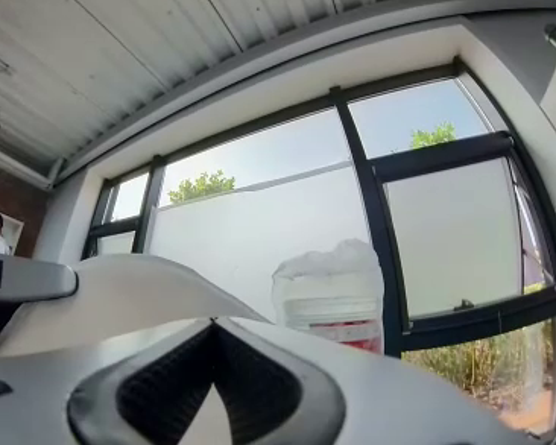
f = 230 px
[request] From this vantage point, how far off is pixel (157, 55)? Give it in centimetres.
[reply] about 128.3 centimetres
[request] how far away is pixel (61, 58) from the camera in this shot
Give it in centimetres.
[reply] about 101.4 centimetres
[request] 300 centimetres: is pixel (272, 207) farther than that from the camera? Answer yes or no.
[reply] no
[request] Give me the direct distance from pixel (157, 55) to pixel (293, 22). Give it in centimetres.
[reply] about 101.3 centimetres
